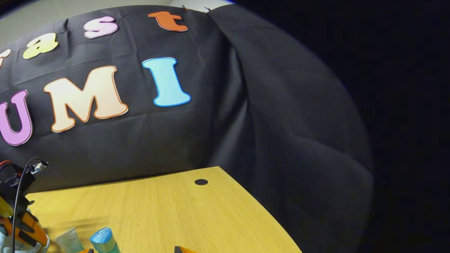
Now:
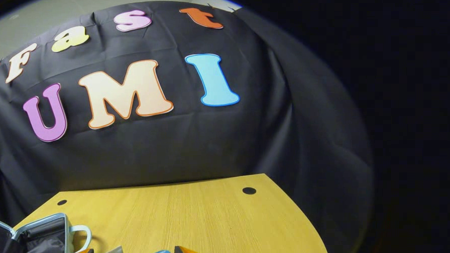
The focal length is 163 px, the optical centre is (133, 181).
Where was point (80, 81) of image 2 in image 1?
[45, 88]
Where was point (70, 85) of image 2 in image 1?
[36, 91]
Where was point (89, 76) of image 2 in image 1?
[53, 83]
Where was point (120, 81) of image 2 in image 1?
[81, 87]
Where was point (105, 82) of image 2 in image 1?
[67, 88]
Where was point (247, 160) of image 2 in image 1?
[200, 155]
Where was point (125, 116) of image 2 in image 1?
[84, 119]
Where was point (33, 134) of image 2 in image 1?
[1, 139]
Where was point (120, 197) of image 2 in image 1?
[82, 194]
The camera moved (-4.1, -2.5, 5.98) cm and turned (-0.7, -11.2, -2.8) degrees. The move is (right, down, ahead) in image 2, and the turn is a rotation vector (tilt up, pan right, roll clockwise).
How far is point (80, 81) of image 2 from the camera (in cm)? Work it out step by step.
Same point in image 1: (45, 88)
Lens distortion: too large to triangulate
Depth ≈ 57.8 cm
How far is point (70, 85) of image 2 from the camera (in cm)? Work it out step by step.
Same point in image 1: (36, 91)
Lens distortion: too large to triangulate
Depth ≈ 59.2 cm
